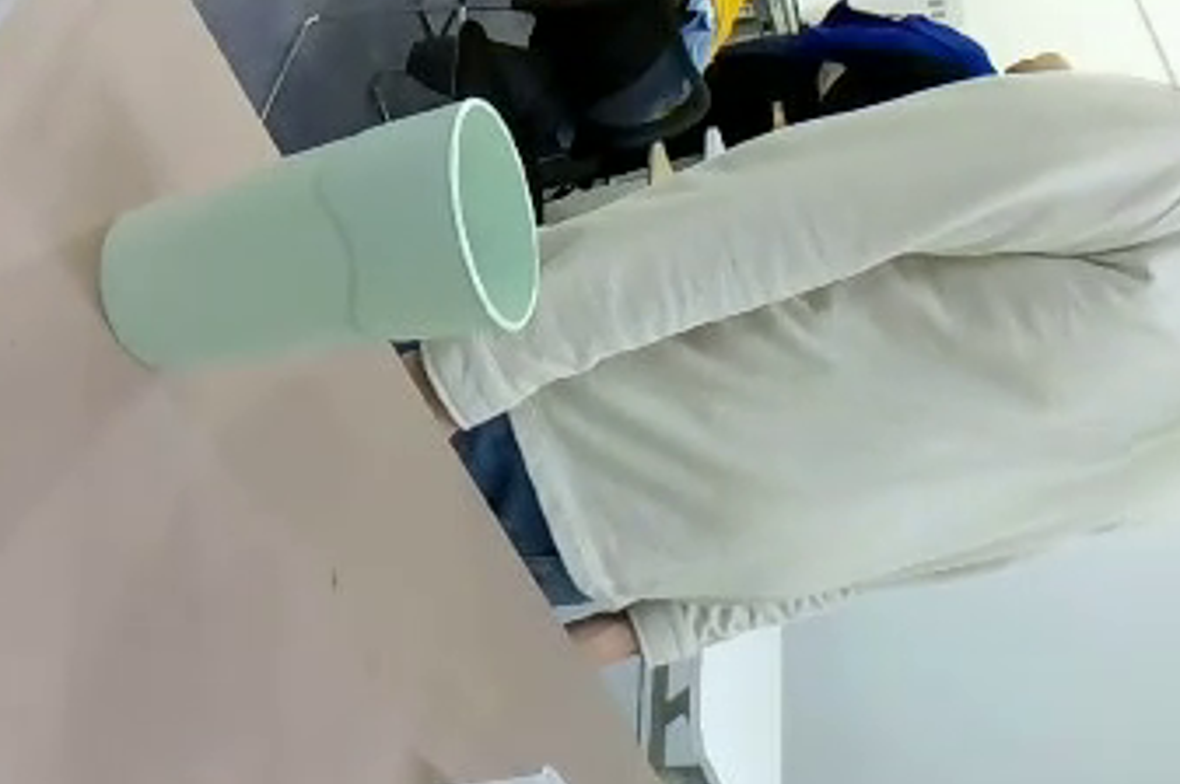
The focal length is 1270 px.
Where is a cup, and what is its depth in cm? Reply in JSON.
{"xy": [330, 239], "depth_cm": 43.6}
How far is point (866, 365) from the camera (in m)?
0.855
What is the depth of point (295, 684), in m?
0.600
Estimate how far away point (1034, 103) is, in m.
0.775
